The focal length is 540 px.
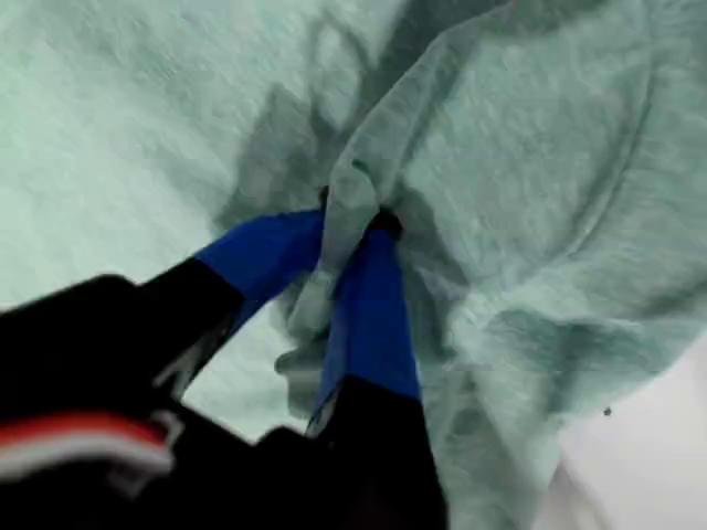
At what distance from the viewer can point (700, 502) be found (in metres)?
0.18
